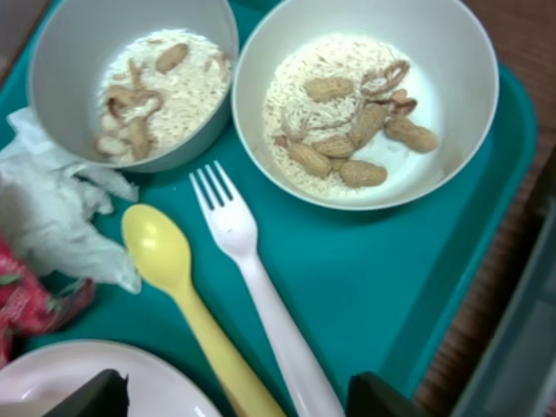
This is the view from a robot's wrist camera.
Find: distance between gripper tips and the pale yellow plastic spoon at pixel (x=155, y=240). 0.159 metres.
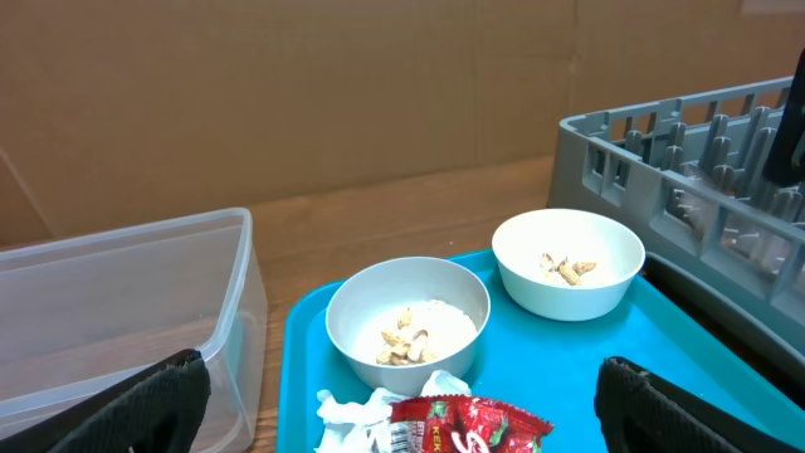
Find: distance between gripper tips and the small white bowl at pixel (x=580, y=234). 0.340 metres.
